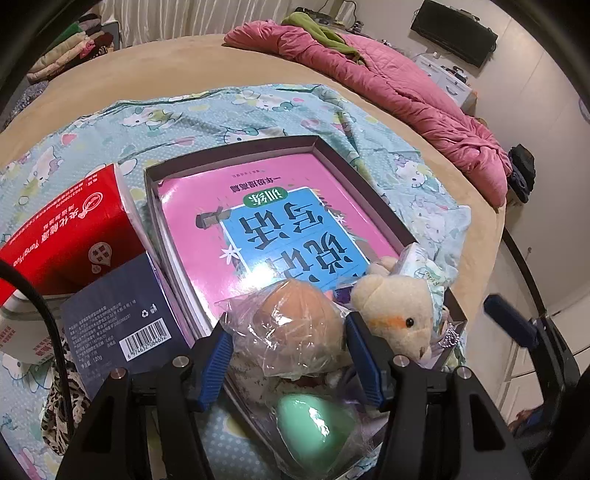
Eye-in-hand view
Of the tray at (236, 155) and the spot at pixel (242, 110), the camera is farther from the spot at pixel (242, 110).
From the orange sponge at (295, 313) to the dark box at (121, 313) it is 9.2 cm.
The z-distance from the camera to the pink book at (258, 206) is 22.5 cm.
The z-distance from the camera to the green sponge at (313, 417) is 10.0 cm.
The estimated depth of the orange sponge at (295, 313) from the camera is 9.9 cm.
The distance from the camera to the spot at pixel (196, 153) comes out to 20.5 cm.
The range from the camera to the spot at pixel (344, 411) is 10.8 cm.
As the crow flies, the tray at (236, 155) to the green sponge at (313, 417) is 25.9 cm.
